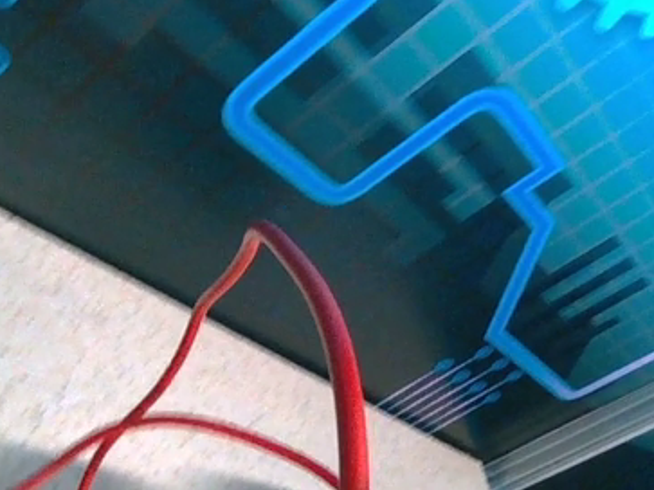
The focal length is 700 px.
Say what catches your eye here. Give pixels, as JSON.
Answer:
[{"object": "thin red wire", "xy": [346, 399]}]

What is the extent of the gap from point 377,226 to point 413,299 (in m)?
0.108

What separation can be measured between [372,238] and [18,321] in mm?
266

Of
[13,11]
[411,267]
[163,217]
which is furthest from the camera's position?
[411,267]

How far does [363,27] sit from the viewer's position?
0.427 metres

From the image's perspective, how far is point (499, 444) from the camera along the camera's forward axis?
882 mm

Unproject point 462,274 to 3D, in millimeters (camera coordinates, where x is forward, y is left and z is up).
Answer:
(617, -120, -27)

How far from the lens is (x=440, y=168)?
1.712ft

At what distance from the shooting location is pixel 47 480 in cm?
36.7

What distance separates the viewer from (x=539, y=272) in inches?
25.17

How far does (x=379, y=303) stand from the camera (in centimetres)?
62.2

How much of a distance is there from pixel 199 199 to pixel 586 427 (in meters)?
0.619

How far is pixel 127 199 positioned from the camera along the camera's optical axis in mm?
479

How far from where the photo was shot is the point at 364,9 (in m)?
0.419

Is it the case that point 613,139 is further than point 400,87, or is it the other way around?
point 613,139

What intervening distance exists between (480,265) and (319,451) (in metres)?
0.214

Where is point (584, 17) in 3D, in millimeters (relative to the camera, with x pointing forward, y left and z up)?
(453, -165, 146)

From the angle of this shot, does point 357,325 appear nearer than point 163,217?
No
